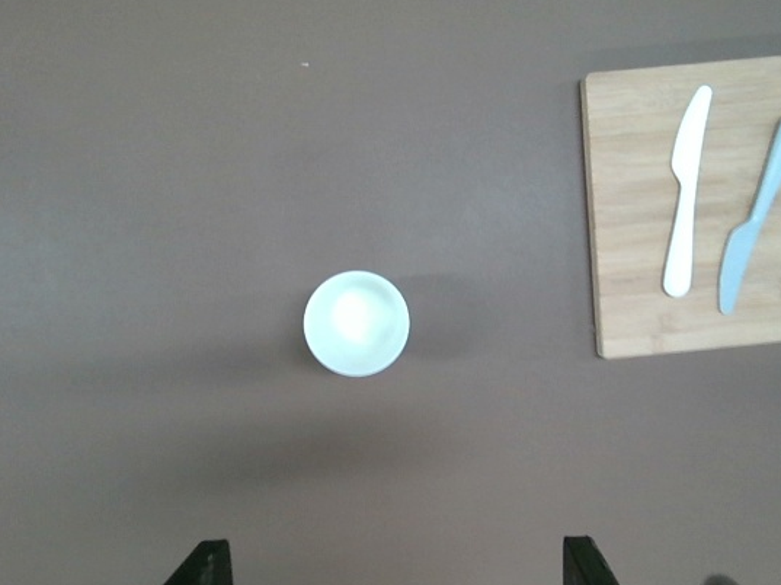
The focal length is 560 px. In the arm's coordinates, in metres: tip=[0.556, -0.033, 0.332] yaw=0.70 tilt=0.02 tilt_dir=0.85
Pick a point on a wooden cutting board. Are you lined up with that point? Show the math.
Wooden cutting board: pixel (736, 208)
Spot straight below the gripper: (411, 366)
Offset right in the picture ~ 0.279 m
Offset up in the picture ~ 0.132 m
Picture right, in the arm's axes = (cos(yaw), sin(yaw)) = (cos(0.70), sin(0.70)) = (0.765, 0.644)
Picture up, in the arm's axes = (-sin(yaw), cos(yaw)) = (-0.644, 0.765)
Move = offset right * picture right + offset up * picture up = 0.279 * (0.765, 0.644) + 0.132 * (-0.644, 0.765) = (0.128, 0.281) m
Target = tip + move = (0.556, -0.033) + (0.128, 0.281) = (0.684, 0.248) m
Length of the move = sqrt(0.128**2 + 0.281**2) = 0.309 m
Lined up (within 0.02 m)? 0.309 >= 0.02, so no
